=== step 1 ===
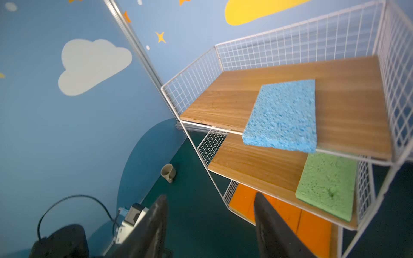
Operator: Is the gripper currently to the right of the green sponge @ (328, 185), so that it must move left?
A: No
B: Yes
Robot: A: No
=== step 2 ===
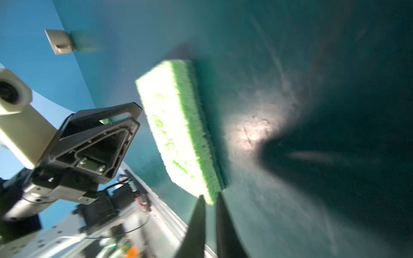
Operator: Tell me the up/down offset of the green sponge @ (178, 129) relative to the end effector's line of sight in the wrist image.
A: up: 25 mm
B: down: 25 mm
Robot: A: up: 25 mm
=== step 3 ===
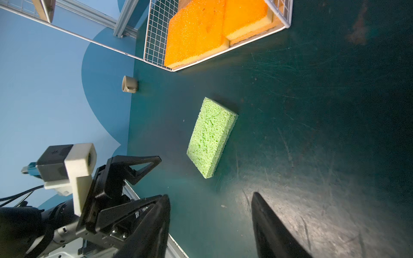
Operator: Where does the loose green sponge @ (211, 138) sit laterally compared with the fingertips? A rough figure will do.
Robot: Right: 8 mm.
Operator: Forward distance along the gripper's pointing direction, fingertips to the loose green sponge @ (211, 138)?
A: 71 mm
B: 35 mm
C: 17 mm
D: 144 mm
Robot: D: 144 mm
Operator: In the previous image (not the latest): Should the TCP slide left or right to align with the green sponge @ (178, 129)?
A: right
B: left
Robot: B: left
